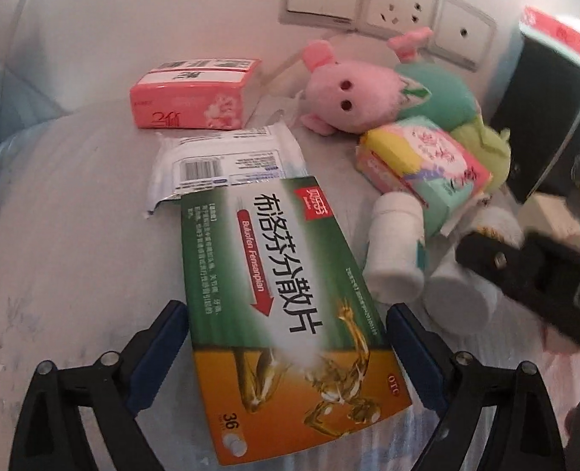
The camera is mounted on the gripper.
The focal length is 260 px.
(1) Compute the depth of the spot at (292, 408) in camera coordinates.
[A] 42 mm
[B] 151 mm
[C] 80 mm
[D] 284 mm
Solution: C
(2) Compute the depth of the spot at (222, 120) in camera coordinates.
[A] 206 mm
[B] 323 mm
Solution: A
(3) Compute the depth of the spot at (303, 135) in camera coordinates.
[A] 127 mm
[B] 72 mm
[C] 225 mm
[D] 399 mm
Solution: C
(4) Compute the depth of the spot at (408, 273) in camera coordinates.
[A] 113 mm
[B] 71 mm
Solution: A
